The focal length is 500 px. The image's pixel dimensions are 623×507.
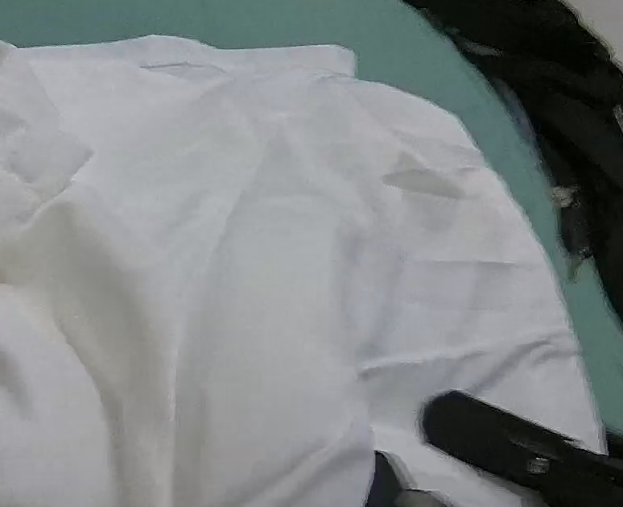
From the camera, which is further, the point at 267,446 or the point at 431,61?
the point at 431,61

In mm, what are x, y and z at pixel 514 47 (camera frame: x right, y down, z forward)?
(227, -217, 474)

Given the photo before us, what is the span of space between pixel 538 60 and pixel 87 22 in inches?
18.30

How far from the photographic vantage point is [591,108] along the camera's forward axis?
1.526ft

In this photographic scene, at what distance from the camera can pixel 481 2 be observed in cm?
47.7

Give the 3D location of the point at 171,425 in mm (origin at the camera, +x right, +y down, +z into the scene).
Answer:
(-25, 32, 86)

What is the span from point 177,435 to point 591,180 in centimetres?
49.0

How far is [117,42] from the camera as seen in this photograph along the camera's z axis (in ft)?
0.539

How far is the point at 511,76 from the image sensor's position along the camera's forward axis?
18.77 inches

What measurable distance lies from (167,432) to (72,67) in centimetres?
12.1

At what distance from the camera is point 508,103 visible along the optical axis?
48.2 centimetres

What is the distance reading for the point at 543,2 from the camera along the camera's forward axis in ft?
1.548

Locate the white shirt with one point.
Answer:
(150, 267)

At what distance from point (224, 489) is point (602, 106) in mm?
565

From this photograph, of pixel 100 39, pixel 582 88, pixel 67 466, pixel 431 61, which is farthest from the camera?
pixel 582 88

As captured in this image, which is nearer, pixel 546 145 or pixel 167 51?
pixel 167 51

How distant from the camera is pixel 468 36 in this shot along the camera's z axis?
0.492m

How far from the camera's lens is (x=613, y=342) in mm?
329
